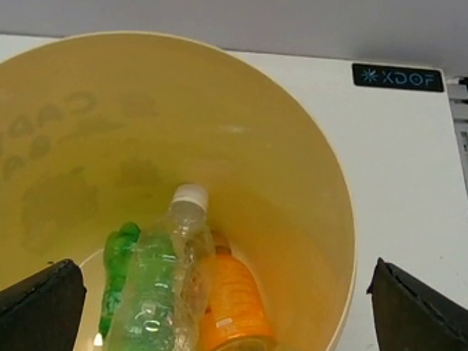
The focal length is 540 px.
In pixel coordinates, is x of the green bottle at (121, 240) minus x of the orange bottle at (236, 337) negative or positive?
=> negative
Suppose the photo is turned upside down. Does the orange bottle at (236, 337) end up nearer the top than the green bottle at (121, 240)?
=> yes
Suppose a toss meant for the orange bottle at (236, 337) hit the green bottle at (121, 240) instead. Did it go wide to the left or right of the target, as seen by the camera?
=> left
